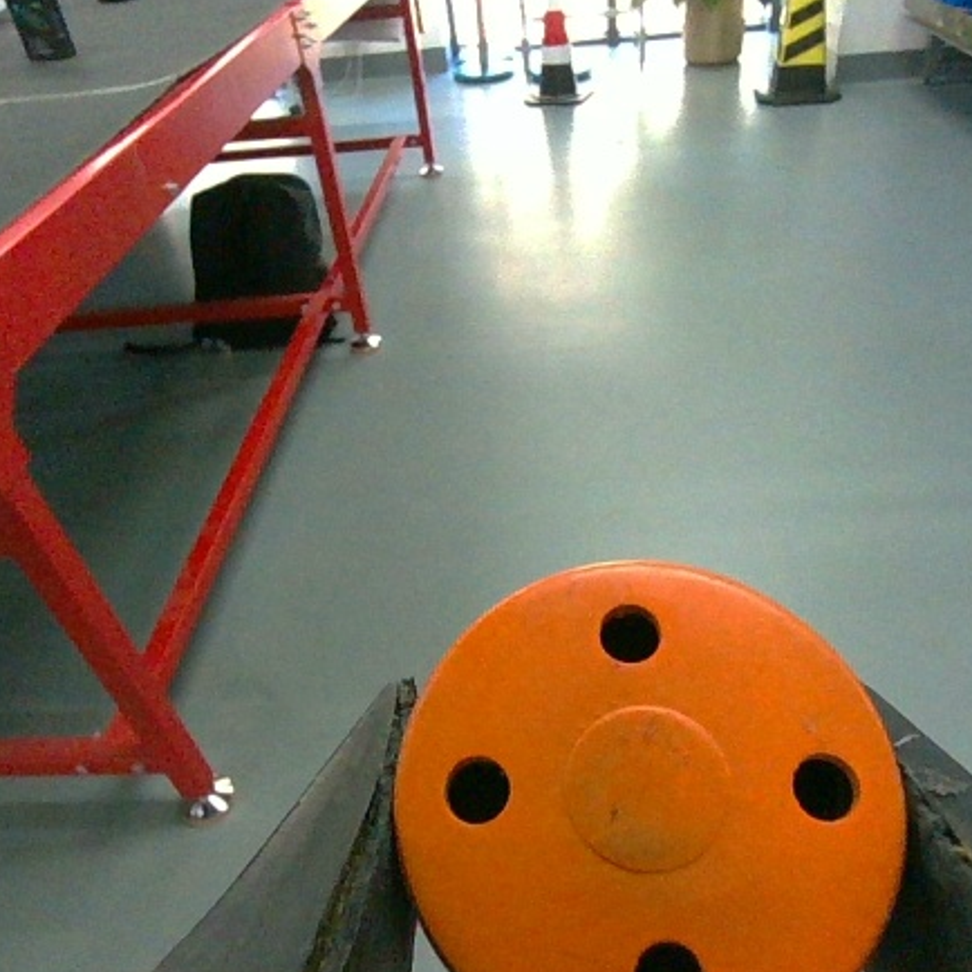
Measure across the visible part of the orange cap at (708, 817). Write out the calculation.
Real span ~ 4.3 cm
Endpoints: (394, 809), (903, 822)
Span in pixels = sqrt((903 - 394)**2 + (822 - 809)**2) = 509 px
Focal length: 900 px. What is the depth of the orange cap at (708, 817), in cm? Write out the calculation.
Depth = focal length * real span / span in pixels = 900 * 4.3 / 509 = 7.6 cm
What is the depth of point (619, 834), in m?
0.07
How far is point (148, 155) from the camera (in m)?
1.18
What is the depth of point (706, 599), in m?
0.08
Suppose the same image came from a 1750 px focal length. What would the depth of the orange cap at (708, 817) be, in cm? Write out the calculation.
Depth = focal length * real span / span in pixels = 1750 * 4.3 / 509 = 14.8 cm
